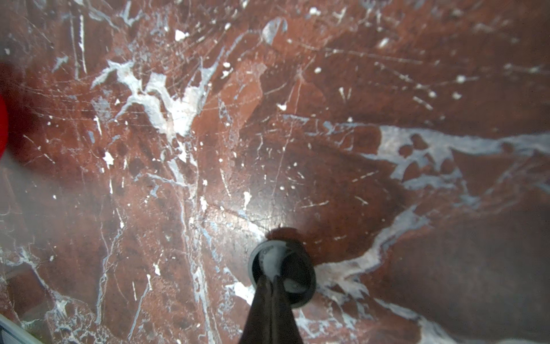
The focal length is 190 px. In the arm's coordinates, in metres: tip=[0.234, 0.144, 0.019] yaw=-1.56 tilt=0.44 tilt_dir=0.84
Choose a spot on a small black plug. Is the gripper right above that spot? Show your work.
Small black plug: pixel (300, 267)
Going straight down, the gripper lands at: (276, 270)
Offset right in the image ≈ 0.013 m
Offset up in the image ≈ 0.003 m
Image right, in the arm's axes = (cos(yaw), sin(yaw)) = (cos(-1.56), sin(-1.56)) = (0.011, -1.000)
Image up, in the arm's axes = (-sin(yaw), cos(yaw)) = (1.000, 0.011)
Move = offset right × image right + offset up × image up = 0.013 × (0.011, -1.000) + 0.003 × (1.000, 0.011) = (0.003, -0.013) m
Target = tip + move = (0.234, 0.144) + (0.003, -0.013) = (0.237, 0.131) m
Distance to move = √(0.003² + (-0.013)²) = 0.013 m
Lined up (within 0.02 m)? 0.013 < 0.02, so yes
